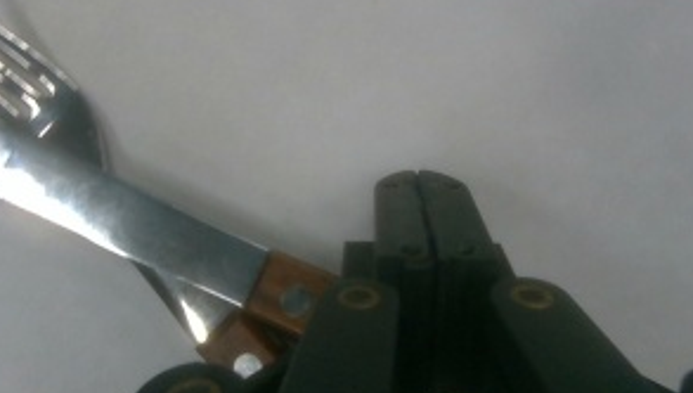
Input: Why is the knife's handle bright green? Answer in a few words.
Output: It isn't green; it's brown.
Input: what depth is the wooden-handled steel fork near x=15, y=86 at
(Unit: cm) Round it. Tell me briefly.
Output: Estimated at 12 centimeters.
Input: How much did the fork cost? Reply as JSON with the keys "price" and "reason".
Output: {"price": null, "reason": "The photo doesn't show what the fork cost."}
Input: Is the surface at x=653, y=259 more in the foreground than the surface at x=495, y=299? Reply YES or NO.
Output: NO
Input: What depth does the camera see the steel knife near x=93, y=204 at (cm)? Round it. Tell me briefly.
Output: About 11 centimeters from the camera.
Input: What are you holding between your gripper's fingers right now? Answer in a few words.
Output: Nothing; the fingers are closed and empty.
